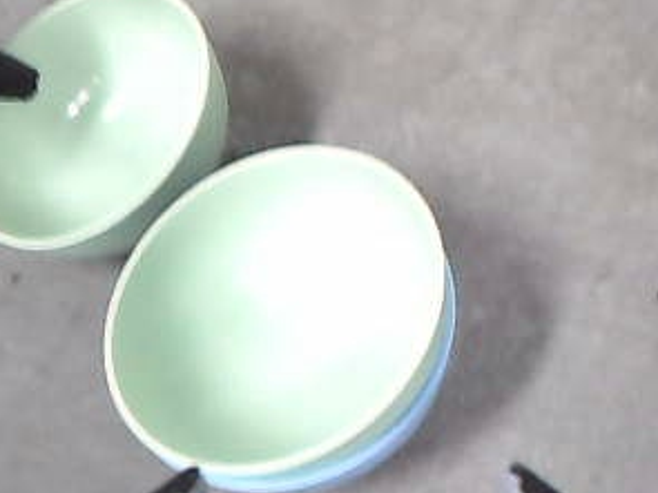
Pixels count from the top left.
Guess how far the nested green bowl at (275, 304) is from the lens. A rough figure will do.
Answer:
421 millimeters
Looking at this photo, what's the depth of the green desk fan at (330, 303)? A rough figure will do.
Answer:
I can't spot any green desk fan.
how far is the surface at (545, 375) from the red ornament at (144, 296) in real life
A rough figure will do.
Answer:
I can't spot any red ornament.
